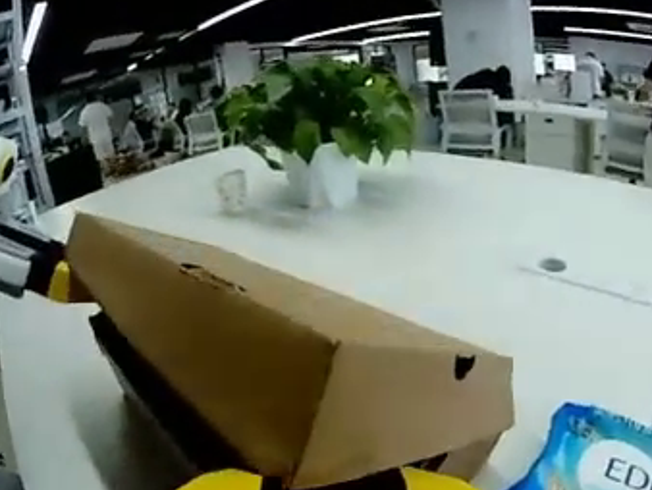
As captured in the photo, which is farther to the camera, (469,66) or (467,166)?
(469,66)

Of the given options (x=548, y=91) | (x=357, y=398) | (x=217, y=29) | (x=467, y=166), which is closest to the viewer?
(x=357, y=398)

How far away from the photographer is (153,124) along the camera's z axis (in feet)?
18.885

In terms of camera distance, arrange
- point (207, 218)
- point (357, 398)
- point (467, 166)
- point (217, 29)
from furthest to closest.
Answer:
point (217, 29) > point (467, 166) > point (207, 218) > point (357, 398)

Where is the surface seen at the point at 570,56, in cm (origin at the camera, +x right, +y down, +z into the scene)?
(362.3, -291.2, 487.6)

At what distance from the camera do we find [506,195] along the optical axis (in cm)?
76.1

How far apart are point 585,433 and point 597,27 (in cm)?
682.9

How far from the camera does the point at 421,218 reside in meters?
0.683

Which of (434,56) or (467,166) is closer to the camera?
(467,166)

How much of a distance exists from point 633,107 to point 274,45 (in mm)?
5364

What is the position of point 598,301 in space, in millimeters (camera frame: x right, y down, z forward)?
(311, 59, 387)

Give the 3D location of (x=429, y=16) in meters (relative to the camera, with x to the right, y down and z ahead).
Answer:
(1.506, -3.431, 5.259)

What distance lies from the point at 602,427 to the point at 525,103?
358.5 cm

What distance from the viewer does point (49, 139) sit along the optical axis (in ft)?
17.048

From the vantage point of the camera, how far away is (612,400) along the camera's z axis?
10.04 inches

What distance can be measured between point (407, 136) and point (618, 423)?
0.599 metres

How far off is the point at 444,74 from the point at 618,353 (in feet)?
19.267

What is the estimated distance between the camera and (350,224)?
69.2 cm

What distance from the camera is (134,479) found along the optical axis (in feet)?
0.803

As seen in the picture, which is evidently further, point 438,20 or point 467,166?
point 438,20

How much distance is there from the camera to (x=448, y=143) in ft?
10.837

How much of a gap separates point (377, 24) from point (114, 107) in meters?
4.286

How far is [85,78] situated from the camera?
5364mm
